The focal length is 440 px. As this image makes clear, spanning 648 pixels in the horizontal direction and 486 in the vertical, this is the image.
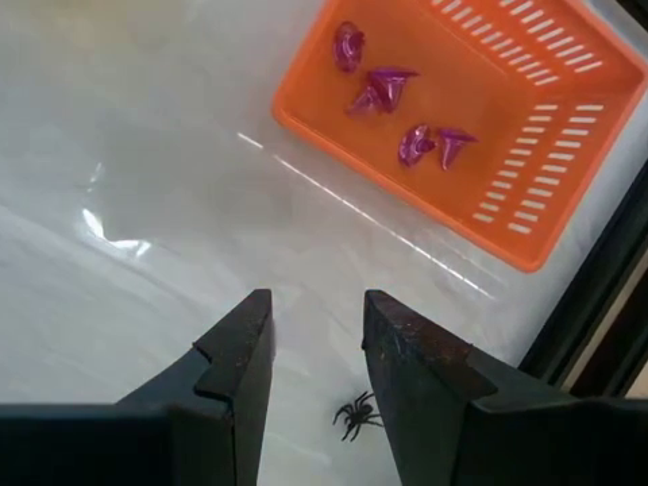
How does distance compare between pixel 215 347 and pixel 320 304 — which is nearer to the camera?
pixel 215 347

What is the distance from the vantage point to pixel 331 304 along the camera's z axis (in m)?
0.26

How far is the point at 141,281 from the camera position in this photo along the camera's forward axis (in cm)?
22.0

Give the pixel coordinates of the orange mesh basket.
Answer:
(539, 132)

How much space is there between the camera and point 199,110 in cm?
21.3

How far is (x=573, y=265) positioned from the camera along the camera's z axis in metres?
0.30

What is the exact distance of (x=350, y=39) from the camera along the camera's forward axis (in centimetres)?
22.4

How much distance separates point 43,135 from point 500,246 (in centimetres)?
23.0

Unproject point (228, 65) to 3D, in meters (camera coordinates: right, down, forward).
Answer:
(-0.047, -0.088, 0.213)

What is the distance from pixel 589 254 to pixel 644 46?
13.3 cm

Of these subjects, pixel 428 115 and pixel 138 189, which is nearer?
pixel 138 189

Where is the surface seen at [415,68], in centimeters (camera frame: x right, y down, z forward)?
(4.8, -9.4, 24.0)

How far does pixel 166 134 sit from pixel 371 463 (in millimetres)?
236

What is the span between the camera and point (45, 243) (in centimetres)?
20.3

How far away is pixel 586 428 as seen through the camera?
4.4cm

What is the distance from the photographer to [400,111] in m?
0.24

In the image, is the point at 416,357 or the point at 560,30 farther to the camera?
the point at 560,30

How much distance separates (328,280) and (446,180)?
8.8 centimetres
